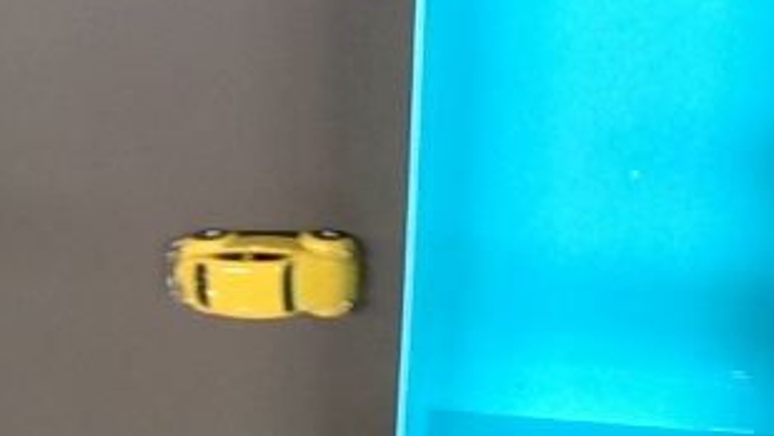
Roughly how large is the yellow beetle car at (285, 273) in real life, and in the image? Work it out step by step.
True size ≈ 11.0 cm
Endpoints: (169, 273), (359, 273)
Size in pixels = 359 − 169 = 190 px
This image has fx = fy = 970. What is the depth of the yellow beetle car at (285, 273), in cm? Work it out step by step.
Depth = focal length × true size ÷ size in pixels = 970 × 11.0 ÷ 190 = 56.2 cm
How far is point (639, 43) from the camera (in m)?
0.51
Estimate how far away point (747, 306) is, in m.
0.54
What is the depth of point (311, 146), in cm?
55.5
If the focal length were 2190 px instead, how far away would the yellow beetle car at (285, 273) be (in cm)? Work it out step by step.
Depth = focal length × true size ÷ size in pixels = 2190 × 11.0 ÷ 190 = 126.8 cm
